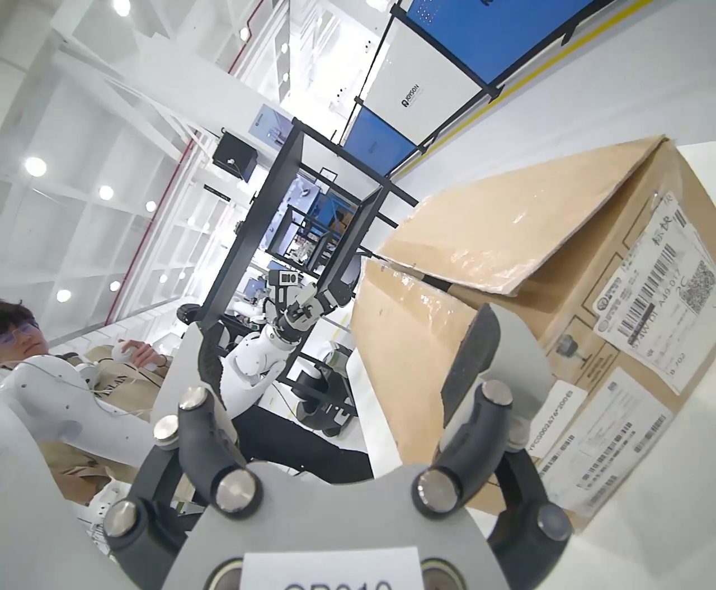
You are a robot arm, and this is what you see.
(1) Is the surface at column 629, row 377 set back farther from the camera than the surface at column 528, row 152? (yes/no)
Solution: no
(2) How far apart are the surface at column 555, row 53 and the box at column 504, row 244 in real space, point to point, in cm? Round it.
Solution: 260
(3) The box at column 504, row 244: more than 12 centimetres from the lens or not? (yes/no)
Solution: yes
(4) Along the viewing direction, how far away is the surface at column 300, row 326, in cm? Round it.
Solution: 53
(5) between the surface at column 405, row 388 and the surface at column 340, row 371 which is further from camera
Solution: surface at column 340, row 371
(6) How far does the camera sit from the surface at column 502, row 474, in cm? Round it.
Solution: 8
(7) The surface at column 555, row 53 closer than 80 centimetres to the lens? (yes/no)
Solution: no
